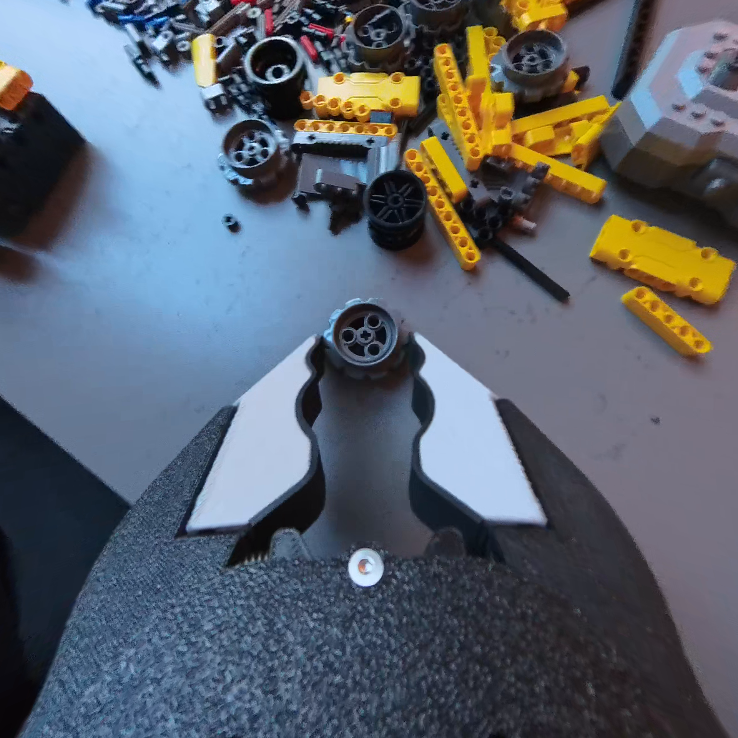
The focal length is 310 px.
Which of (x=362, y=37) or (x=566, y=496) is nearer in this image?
(x=566, y=496)

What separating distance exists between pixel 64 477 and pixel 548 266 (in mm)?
372

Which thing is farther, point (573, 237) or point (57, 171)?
point (57, 171)

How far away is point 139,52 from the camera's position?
0.190 meters

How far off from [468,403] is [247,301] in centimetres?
12.5

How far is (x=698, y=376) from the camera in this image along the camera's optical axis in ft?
0.466

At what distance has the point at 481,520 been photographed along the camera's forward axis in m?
0.063

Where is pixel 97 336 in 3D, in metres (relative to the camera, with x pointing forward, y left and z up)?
(0.165, 0.144, 0.017)

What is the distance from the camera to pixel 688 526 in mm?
132

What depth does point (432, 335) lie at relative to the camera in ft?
0.505

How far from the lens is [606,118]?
0.155 m

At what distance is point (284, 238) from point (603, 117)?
175 mm

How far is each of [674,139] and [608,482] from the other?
149 millimetres

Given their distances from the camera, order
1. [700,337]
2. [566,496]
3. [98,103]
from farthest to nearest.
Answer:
[98,103]
[700,337]
[566,496]

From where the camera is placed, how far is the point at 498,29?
0.170 meters

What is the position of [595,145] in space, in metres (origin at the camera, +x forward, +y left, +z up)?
(0.155, -0.114, 0.112)

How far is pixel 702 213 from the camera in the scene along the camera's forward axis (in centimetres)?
15.5

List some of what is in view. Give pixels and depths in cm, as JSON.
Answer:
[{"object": "grey block", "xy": [687, 131], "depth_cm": 12.8}]
